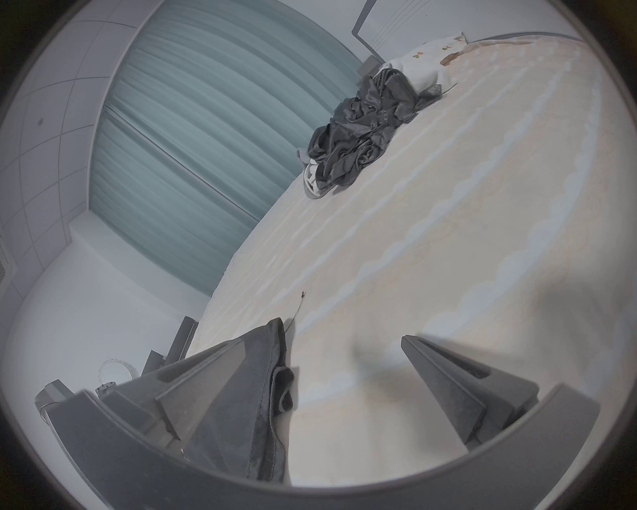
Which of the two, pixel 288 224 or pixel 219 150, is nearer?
pixel 288 224

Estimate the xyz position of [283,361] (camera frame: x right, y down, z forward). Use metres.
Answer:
(-0.037, 0.115, 0.169)

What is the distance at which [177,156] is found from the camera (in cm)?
122.2

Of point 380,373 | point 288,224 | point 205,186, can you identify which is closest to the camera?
point 380,373

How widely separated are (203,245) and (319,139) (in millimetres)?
2083

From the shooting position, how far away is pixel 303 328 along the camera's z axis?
0.601 ft

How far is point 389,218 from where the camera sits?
0.569 feet

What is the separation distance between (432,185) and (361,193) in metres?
0.12

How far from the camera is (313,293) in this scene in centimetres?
20.6

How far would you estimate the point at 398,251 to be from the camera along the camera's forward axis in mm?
141

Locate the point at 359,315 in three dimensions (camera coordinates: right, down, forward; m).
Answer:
(0.035, 0.050, 0.137)

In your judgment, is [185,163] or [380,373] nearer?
[380,373]

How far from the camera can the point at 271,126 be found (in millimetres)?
1199

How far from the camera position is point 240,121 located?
3.739 feet

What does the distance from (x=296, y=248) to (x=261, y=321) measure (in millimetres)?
150

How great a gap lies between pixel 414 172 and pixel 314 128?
1419 millimetres

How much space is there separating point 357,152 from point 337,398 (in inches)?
14.45

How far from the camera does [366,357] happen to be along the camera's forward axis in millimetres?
110

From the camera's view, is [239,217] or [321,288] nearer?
[321,288]

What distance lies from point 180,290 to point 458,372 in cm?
296.5

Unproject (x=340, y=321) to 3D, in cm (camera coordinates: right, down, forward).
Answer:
(2.0, 6.0, 14.8)

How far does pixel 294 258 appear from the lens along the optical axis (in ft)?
1.04

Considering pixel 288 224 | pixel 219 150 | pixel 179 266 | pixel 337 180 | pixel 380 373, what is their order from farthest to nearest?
pixel 179 266 → pixel 219 150 → pixel 288 224 → pixel 337 180 → pixel 380 373
